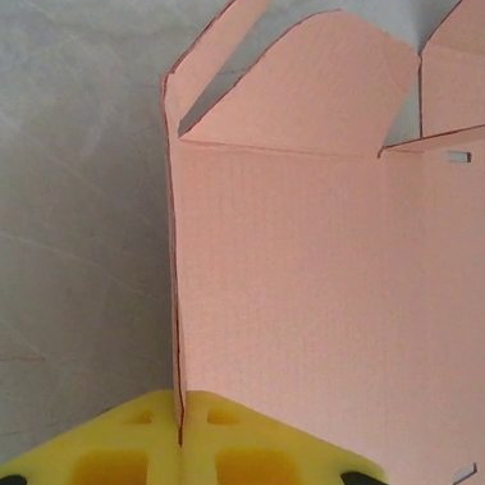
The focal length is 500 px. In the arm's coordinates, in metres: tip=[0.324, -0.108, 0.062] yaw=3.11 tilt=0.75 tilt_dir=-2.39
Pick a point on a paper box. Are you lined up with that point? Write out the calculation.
Paper box: pixel (390, 298)
Where the gripper would land, going straight down: (84, 372)
Error right in the image ≈ 0.116 m
Error up in the image ≈ 0.014 m
Image right, in the arm's axes = (cos(yaw), sin(yaw)) = (cos(3.11), sin(3.11)) = (-1.000, 0.032)
Image up, in the arm's axes = (-sin(yaw), cos(yaw)) = (-0.032, -1.000)
Move = error right × image right + error up × image up = 0.116 × (-1.000, 0.032) + 0.014 × (-0.032, -1.000) = (-0.116, -0.010) m
New position = tip + move = (0.324, -0.108) + (-0.116, -0.010) = (0.208, -0.118) m
Length of the move = √((-0.116)² + (-0.010)²) = 0.116 m
Lined up (within 0.02 m)? 0.116 ≥ 0.02, so no
